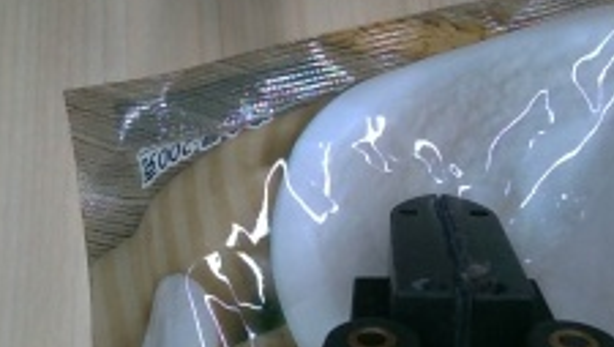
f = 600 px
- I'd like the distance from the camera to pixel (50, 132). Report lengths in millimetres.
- 149 mm
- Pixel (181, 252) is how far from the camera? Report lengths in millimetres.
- 130 mm
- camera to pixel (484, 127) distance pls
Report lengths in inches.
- 4.2 in
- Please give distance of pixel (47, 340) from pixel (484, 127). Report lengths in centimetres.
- 9.9 cm
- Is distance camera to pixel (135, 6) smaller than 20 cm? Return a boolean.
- true
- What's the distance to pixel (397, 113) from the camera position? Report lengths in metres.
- 0.112 m
